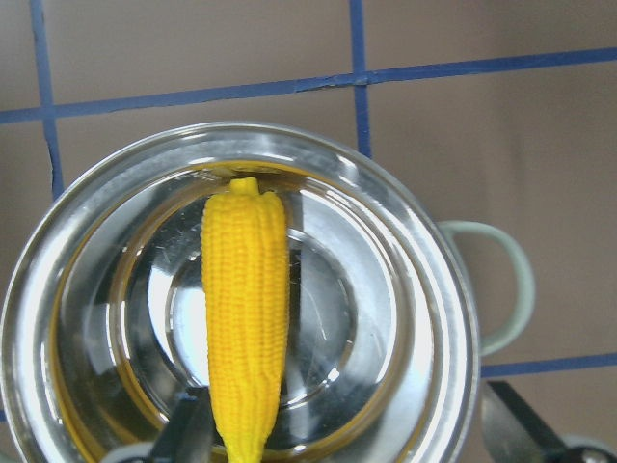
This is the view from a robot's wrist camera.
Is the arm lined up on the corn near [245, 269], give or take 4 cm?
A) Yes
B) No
B) No
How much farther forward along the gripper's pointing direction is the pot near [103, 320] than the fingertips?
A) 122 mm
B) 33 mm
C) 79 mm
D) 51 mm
A) 122 mm
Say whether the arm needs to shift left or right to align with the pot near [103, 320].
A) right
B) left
B) left
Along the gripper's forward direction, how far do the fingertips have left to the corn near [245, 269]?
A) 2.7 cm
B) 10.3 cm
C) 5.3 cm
B) 10.3 cm
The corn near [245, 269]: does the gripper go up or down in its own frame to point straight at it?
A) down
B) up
B) up
